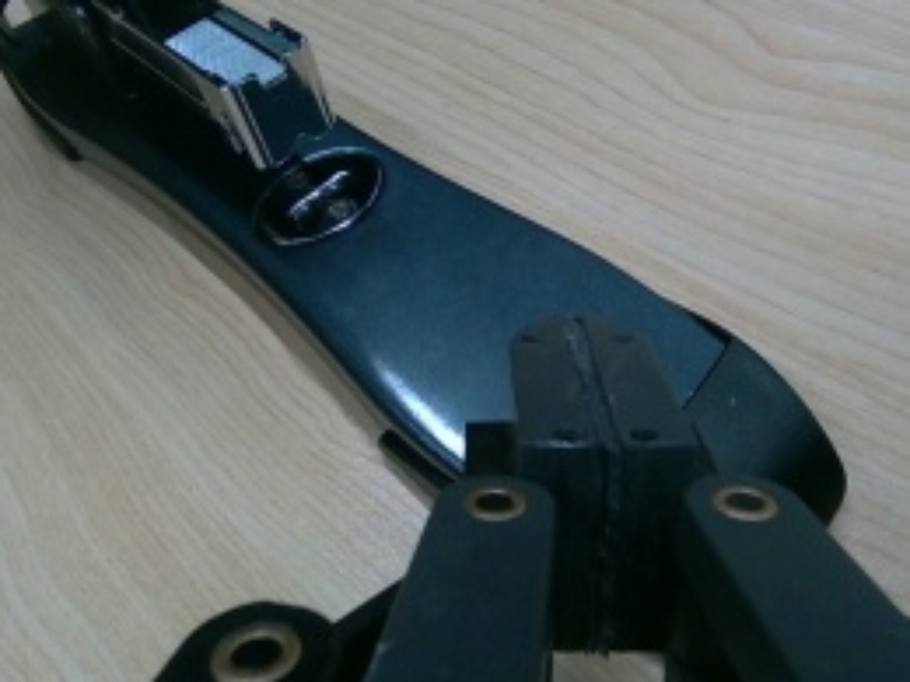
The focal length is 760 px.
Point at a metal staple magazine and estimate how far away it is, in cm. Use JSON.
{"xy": [222, 61], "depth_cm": 13.9}
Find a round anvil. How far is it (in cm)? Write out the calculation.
Location: (323, 194)
Edges: (260, 227), (379, 168)
Apparent span = sqrt((379 - 260)**2 + (227 - 168)**2) = 133 px
Physical span ~ 2.7 cm
Distance = focal length * physical span / apparent span = 760 * 2.7 / 133 = 15.4 cm
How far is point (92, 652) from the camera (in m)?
0.120
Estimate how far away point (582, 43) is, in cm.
20.2
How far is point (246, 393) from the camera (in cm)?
14.7
